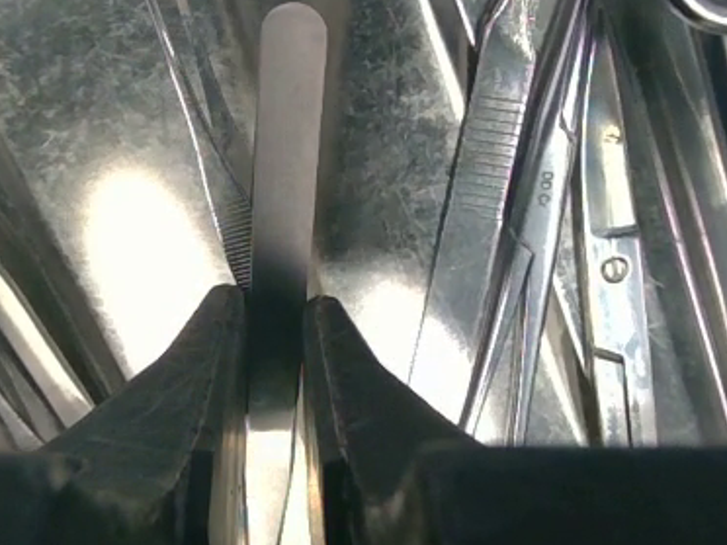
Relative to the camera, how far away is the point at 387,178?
0.534 ft

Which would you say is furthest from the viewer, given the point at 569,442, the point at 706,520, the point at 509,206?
the point at 569,442

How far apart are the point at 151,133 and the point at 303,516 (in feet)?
0.29

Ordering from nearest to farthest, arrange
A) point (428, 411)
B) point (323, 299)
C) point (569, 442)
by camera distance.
point (428, 411)
point (323, 299)
point (569, 442)

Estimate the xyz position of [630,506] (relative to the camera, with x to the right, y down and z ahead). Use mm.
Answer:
(10, 9, 35)

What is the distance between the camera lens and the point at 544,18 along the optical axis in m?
0.15

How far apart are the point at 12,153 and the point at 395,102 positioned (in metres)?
0.08

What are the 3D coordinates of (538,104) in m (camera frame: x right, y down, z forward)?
(0.031, -0.030, 0.151)

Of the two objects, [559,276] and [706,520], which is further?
[559,276]

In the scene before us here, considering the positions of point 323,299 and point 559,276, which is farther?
point 559,276

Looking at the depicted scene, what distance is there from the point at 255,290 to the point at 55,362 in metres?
0.07

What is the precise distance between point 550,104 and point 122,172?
0.273ft

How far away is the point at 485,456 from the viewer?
3.5 centimetres

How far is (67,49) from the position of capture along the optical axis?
156 mm

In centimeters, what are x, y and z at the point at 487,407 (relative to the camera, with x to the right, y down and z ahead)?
(2.5, 2.7, 17.9)

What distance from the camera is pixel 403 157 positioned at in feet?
0.53

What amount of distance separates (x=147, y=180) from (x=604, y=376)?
99 mm

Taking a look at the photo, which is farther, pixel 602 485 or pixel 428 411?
pixel 428 411

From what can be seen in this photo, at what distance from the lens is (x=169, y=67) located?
15.6 centimetres

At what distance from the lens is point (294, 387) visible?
14.6 cm

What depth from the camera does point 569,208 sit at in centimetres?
16.0

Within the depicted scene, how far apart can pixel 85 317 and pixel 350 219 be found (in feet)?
0.21

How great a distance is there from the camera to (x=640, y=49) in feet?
0.48
